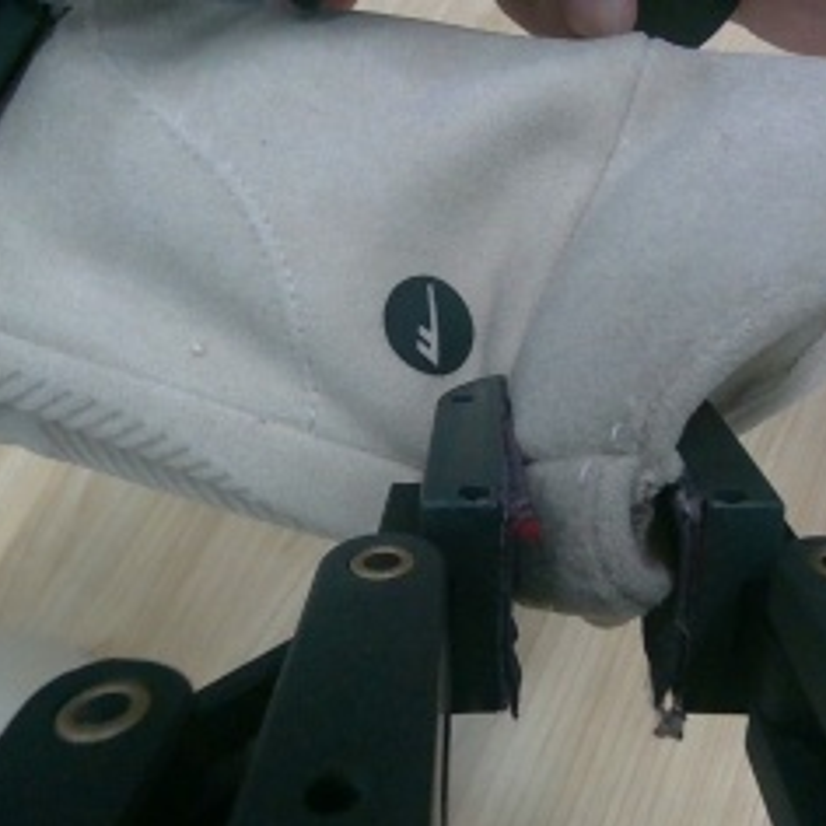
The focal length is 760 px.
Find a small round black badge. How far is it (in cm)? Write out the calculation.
Position in the image: (428, 316)
Endpoints: (428, 278), (428, 372)
Apparent size = 372 - 278 = 94 px
True size: about 1.4 cm
Distance = focal length * true size / apparent size = 760 * 1.4 / 94 = 11.3 cm
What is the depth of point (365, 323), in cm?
11.0
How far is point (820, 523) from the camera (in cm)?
27.8
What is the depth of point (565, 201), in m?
0.105
